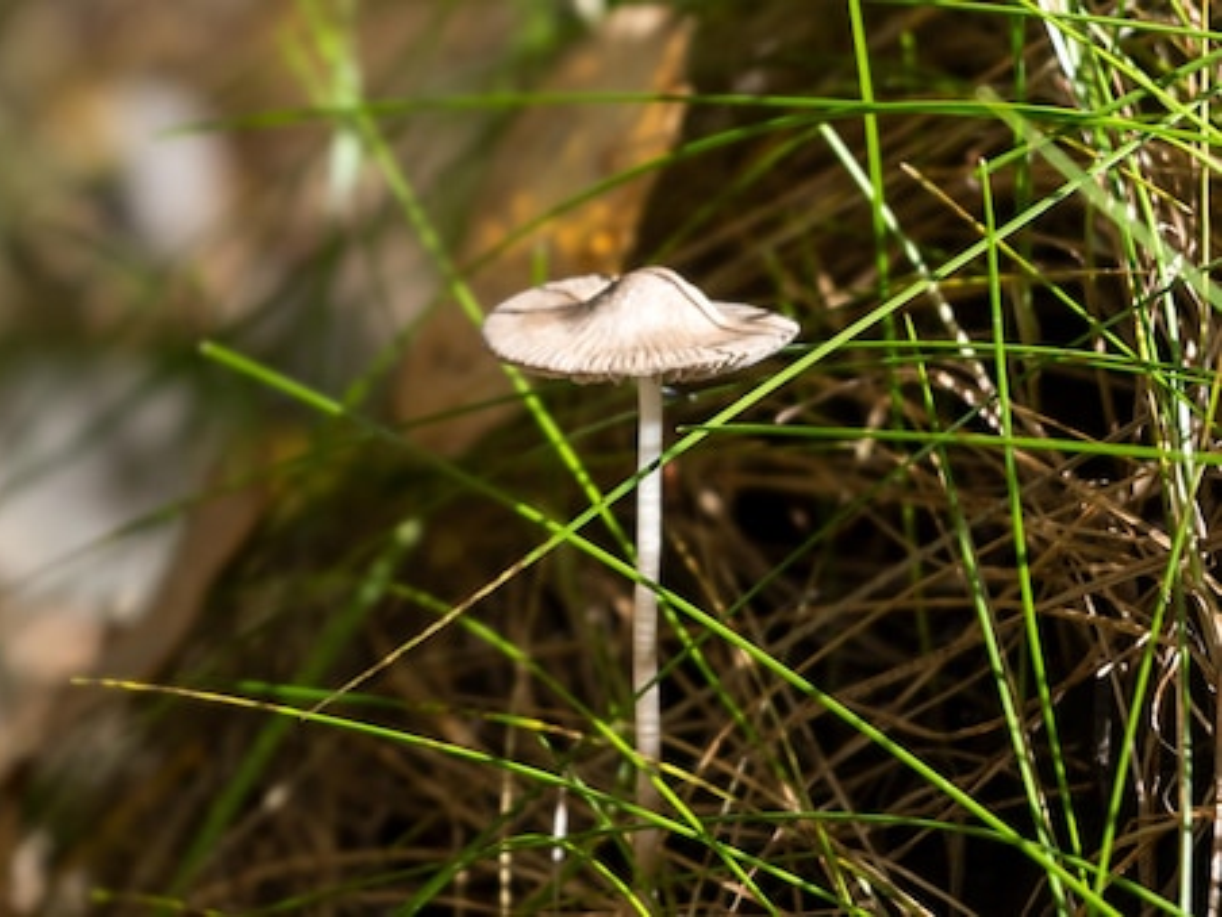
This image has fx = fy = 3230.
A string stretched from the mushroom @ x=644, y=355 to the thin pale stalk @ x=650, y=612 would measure 0.036 m.
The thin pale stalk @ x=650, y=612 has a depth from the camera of 0.342 m.
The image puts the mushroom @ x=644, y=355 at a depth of 0.318 m.
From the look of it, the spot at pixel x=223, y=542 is 0.452 m from the camera.
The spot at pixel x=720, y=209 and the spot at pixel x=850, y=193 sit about 0.022 m from each other.
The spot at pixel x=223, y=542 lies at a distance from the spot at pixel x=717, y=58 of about 0.098 m.
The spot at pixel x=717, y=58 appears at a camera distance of 0.418 m.
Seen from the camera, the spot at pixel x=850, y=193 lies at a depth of 0.399 m.
